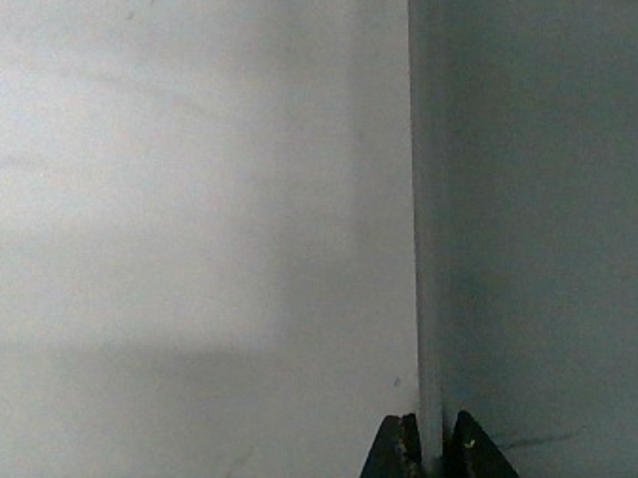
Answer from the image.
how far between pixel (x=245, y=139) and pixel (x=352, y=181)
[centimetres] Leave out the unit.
1.7
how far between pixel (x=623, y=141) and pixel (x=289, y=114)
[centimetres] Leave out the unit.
5.0
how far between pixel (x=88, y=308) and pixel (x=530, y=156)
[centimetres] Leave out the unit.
6.8
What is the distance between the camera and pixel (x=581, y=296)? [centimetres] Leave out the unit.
10.5
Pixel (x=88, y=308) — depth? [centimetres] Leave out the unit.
10.7
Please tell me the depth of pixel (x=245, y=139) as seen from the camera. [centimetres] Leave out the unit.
11.6
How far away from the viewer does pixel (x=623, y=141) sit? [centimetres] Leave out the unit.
11.3
